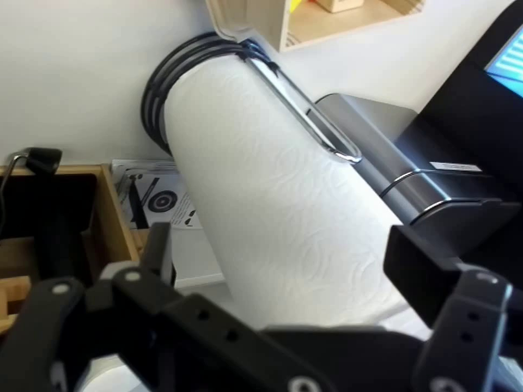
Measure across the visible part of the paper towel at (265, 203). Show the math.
Physical size ≈ 12.7 cm
Edge pixels: (204, 229), (351, 167)
Size in the image = √((351 - 204)² + (229 - 167)²) = 160 px
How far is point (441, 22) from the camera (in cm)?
54.1
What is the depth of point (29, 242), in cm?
48.7
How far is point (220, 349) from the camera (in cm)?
8.0
